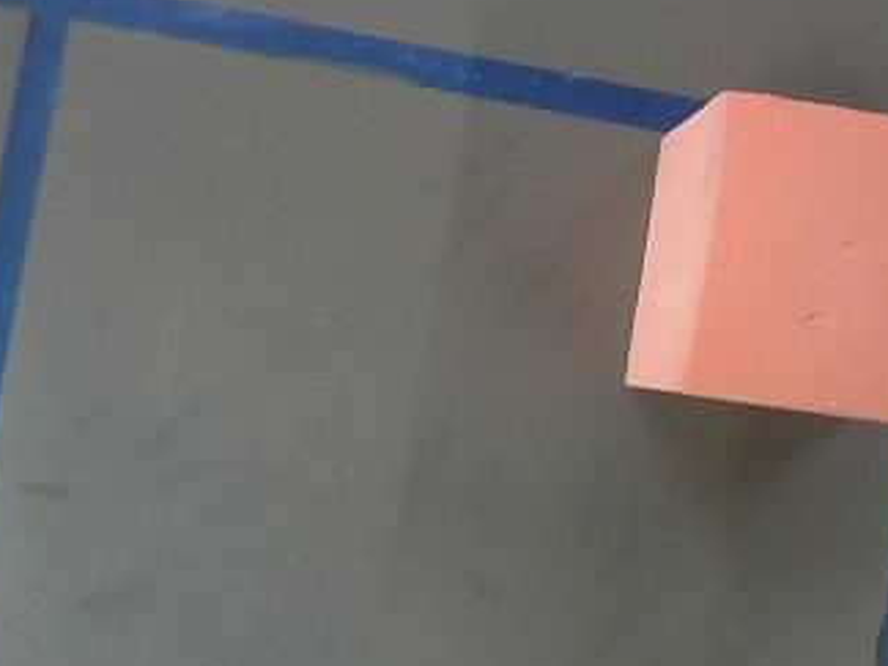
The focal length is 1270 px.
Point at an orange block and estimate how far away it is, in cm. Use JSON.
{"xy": [809, 269], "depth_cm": 25.9}
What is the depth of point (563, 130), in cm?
31.3
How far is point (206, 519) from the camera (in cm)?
31.1
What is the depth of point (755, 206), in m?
0.26
